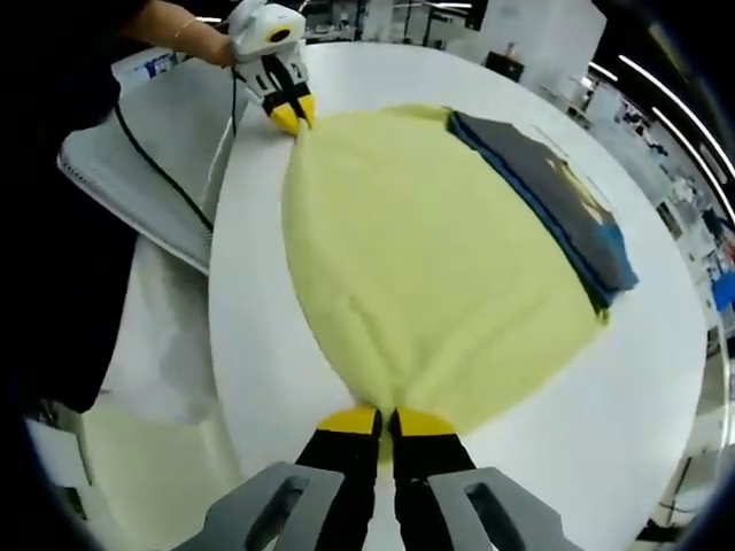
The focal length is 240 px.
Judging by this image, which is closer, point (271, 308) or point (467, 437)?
point (467, 437)

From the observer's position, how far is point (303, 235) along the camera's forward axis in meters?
0.158

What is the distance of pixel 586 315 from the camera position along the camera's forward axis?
15.4 cm

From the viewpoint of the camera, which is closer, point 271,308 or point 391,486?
point 391,486

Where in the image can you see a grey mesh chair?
(149, 149)

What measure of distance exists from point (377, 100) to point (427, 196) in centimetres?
24.8

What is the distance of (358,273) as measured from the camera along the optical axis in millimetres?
148

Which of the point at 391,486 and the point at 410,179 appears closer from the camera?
the point at 391,486

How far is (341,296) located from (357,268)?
0.022m

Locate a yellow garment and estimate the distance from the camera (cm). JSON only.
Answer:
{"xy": [425, 264], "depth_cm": 15.6}

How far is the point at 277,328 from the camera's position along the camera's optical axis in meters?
0.129

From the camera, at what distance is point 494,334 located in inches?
5.48

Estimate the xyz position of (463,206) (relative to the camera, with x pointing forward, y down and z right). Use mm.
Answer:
(186, -75, 68)

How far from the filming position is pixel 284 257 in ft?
0.493

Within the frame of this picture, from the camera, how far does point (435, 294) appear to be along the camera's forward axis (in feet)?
0.484

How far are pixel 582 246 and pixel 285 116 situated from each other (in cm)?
34.4

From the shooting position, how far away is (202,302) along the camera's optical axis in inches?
7.13

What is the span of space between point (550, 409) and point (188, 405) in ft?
0.919

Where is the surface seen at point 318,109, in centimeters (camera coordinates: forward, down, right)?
(26.0, -26.1, -8.8)

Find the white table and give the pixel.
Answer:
[649, 379]
